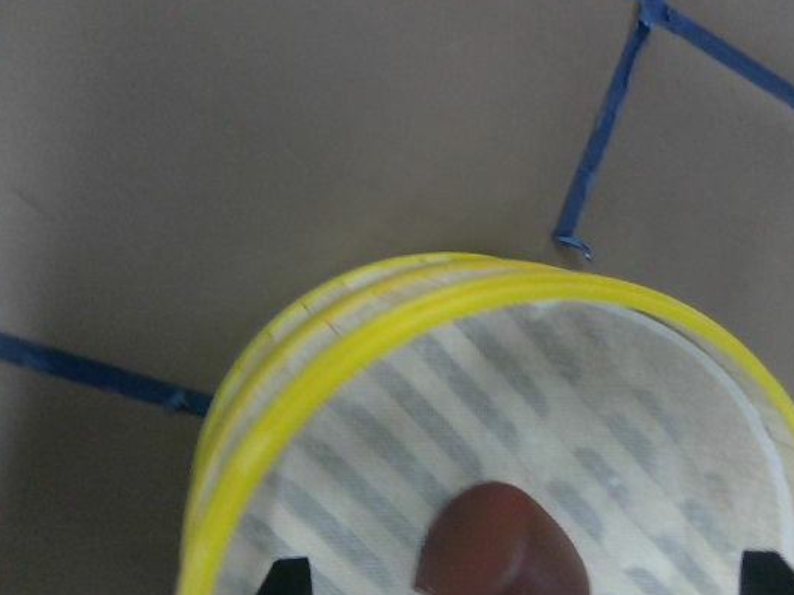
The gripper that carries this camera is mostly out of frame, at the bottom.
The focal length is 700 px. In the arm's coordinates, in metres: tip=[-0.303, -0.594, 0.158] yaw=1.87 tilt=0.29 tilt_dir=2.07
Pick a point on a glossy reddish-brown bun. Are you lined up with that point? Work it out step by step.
Glossy reddish-brown bun: at (500, 568)
Going straight down, the gripper lands at: (440, 482)
Offset right in the image: about 0.013 m
Offset up in the image: about -0.022 m
Image right, in the arm's axes = (cos(yaw), sin(yaw)) = (cos(1.87), sin(1.87)) = (-0.295, 0.956)
Image up, in the arm's axes = (-sin(yaw), cos(yaw)) = (-0.956, -0.295)
Move = offset right * image right + offset up * image up = 0.013 * (-0.295, 0.956) + (-0.022) * (-0.956, -0.295) = (0.017, 0.019) m
New position = tip + move = (-0.303, -0.594) + (0.017, 0.019) = (-0.286, -0.575) m
Length of the move = sqrt(0.017^2 + 0.019^2) = 0.025 m
Lined up (within 0.02 m)? 0.025 >= 0.02, so no
